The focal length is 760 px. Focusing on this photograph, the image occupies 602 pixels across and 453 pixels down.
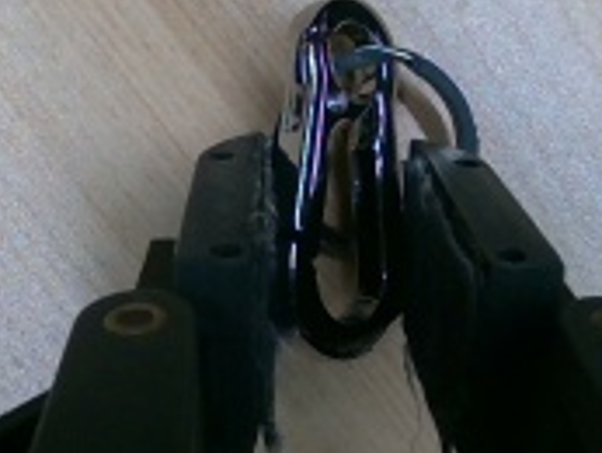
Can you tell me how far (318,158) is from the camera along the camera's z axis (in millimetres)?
91

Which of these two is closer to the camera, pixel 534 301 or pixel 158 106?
pixel 534 301

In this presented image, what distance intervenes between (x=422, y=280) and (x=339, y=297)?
15mm

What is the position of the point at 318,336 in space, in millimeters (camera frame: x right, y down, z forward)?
(2, 13, 92)

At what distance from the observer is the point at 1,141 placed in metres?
0.105

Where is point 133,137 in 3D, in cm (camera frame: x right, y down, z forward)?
(-2.4, -1.3, 10.8)

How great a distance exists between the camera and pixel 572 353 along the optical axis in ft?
0.224

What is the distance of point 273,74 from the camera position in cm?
10.5

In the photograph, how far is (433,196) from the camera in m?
0.086

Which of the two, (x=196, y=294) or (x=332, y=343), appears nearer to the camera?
(x=196, y=294)

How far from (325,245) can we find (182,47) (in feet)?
0.119

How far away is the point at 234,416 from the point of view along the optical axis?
74 millimetres

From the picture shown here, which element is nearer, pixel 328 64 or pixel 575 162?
pixel 328 64

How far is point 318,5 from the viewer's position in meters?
0.110

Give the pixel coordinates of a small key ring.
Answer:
[433, 88]

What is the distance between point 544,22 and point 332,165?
45mm

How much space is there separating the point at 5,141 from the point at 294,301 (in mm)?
48

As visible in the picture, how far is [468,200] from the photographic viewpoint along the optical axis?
0.269 feet

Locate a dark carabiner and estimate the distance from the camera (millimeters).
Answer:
(339,179), 97 millimeters
